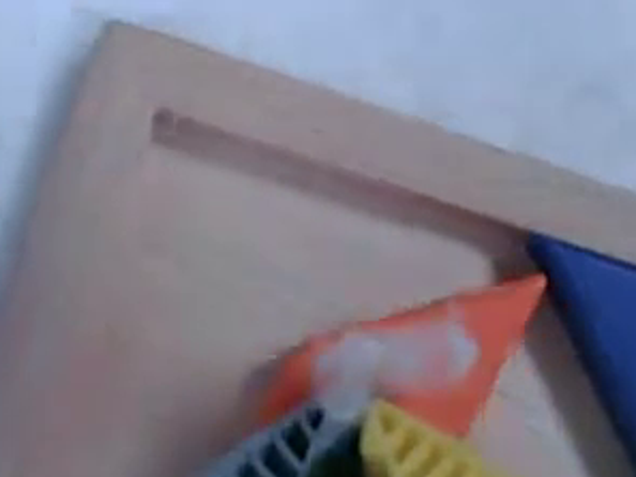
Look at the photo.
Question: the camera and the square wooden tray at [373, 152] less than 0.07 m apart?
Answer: no

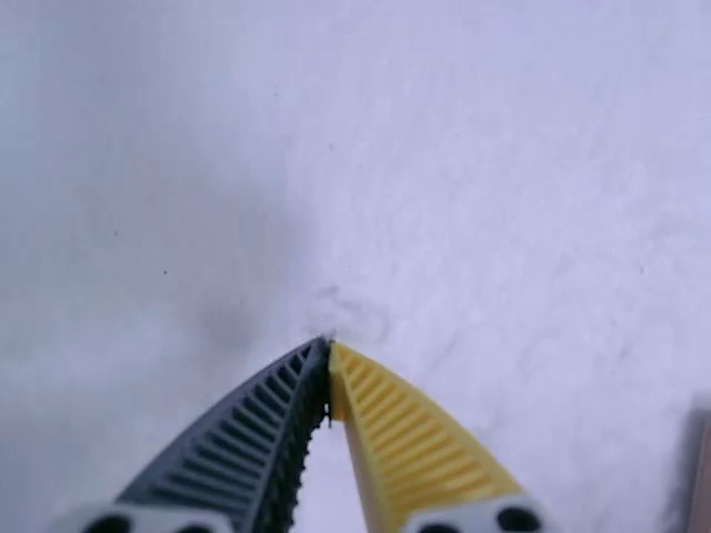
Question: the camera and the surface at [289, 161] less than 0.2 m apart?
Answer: yes

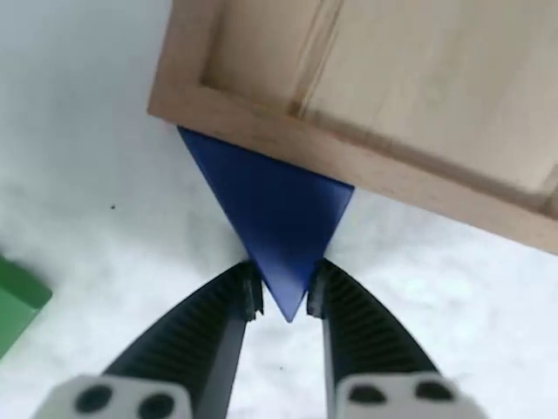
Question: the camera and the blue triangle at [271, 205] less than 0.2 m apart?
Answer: yes

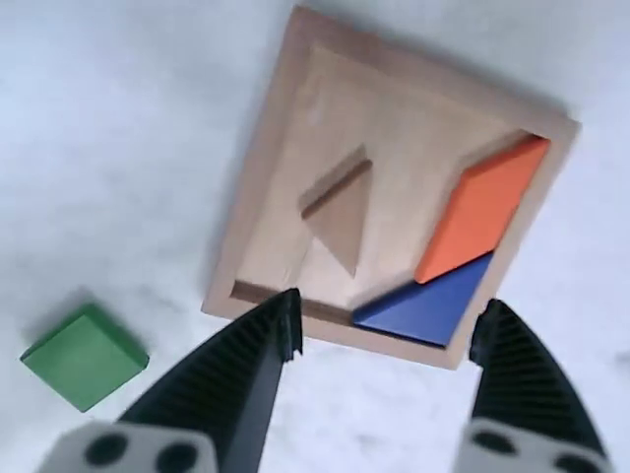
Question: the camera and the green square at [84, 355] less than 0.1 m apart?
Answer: no

